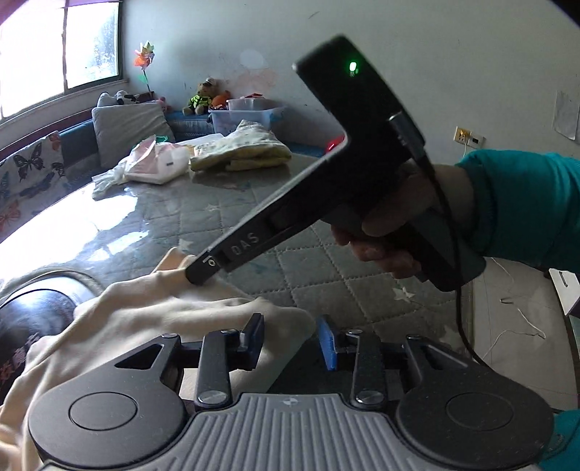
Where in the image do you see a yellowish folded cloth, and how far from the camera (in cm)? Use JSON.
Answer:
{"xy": [243, 152], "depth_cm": 45.5}

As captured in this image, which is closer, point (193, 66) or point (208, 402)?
point (208, 402)

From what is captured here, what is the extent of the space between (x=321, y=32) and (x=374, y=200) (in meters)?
1.67

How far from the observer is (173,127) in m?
1.76

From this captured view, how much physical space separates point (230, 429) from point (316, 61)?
14.8 cm

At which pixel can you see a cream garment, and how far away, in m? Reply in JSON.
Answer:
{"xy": [152, 326], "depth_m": 0.173}

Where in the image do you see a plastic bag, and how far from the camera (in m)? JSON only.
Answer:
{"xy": [145, 167], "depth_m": 0.407}

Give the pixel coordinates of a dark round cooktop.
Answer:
(33, 315)

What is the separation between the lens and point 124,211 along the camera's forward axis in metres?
0.35

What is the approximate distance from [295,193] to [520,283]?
179.2cm

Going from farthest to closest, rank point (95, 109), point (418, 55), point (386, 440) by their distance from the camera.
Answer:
point (95, 109) → point (418, 55) → point (386, 440)

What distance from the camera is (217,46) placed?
148.0cm

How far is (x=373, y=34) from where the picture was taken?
1081 millimetres

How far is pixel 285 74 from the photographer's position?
1443 millimetres

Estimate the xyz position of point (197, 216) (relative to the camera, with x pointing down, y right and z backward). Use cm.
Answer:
(-5.0, -12.4, -33.6)

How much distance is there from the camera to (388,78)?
3.961 feet

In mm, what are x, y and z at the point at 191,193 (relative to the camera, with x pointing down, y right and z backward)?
(-96, -157, -394)

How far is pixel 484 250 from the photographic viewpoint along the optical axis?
17.2 centimetres

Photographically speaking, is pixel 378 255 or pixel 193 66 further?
pixel 193 66

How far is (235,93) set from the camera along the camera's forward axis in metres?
1.66

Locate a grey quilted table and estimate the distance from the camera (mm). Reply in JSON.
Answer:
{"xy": [326, 275], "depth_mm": 256}

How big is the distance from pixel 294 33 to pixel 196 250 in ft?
5.52

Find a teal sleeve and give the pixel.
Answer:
(526, 203)
